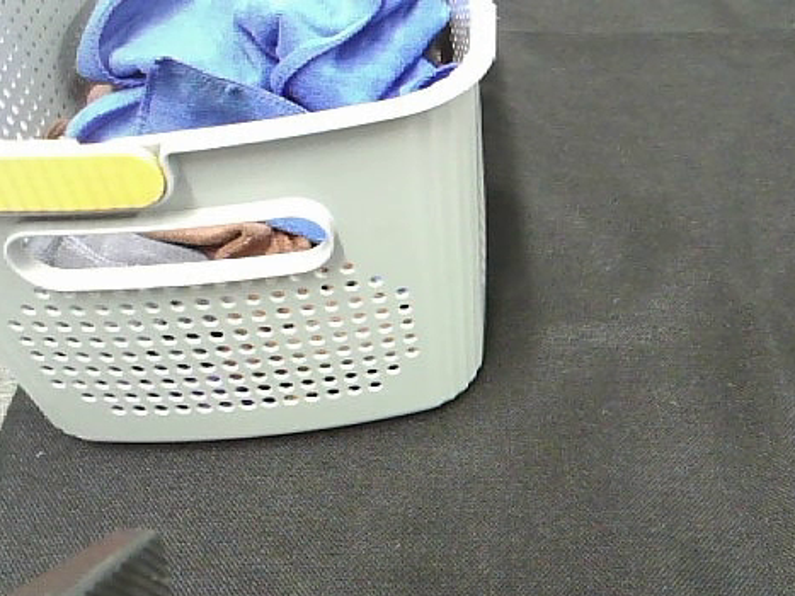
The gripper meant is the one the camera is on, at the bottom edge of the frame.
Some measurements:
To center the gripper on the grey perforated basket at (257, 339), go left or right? Left
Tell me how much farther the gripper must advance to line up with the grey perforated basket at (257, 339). 253 mm
